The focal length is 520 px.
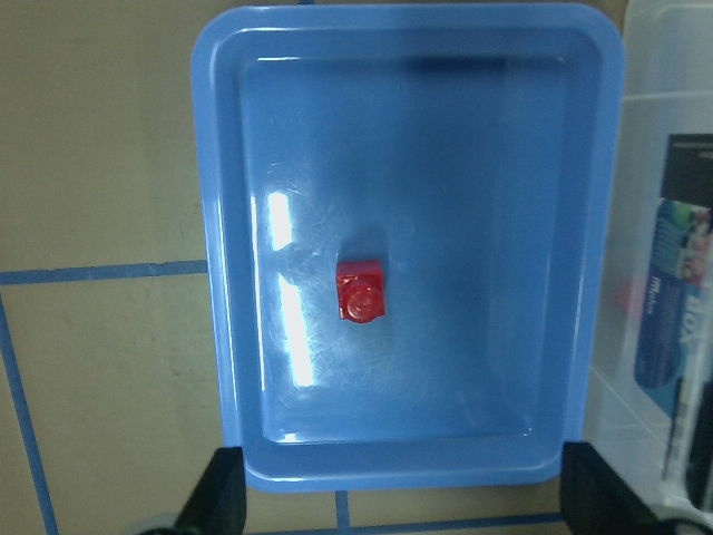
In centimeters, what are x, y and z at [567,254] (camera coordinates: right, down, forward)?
(14.1, -1.0, 35.1)

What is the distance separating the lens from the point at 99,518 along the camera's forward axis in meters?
0.417

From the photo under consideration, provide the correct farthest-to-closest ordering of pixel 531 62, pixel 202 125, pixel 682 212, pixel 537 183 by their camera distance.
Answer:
pixel 537 183 → pixel 531 62 → pixel 202 125 → pixel 682 212

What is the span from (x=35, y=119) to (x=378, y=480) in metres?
0.344

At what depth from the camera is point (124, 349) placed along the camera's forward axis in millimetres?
380

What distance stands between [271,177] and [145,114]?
0.295 ft

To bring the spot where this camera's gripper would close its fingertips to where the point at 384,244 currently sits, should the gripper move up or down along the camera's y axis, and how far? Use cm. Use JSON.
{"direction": "up", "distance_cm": 7.5}

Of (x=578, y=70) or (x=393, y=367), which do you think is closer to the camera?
(x=578, y=70)

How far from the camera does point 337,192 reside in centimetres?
35.5

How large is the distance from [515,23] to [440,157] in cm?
9.1

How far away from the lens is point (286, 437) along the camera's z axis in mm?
400

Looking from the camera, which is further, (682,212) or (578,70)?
(578,70)

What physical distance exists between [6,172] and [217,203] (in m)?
0.150

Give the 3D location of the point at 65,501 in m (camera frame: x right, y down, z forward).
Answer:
(-0.236, 0.185, 0.412)

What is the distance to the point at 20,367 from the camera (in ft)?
1.251

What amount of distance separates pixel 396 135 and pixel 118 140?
0.184 metres

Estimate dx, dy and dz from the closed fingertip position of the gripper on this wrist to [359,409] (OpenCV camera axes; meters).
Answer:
(-0.013, 0.050, 0.237)

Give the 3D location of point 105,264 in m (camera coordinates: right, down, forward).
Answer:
(-0.179, -0.003, 0.363)

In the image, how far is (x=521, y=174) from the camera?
0.356 meters

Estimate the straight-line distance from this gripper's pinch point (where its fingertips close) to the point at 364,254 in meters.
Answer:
0.218

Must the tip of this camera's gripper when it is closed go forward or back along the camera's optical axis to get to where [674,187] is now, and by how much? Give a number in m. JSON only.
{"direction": "forward", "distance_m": 0.105}

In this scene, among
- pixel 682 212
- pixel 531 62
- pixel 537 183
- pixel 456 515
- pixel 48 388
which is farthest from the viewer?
pixel 456 515

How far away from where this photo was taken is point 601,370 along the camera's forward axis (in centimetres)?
35.7

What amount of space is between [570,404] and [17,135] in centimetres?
41.8

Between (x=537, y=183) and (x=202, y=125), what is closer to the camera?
(x=202, y=125)

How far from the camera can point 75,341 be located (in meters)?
0.377

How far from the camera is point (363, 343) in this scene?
384mm
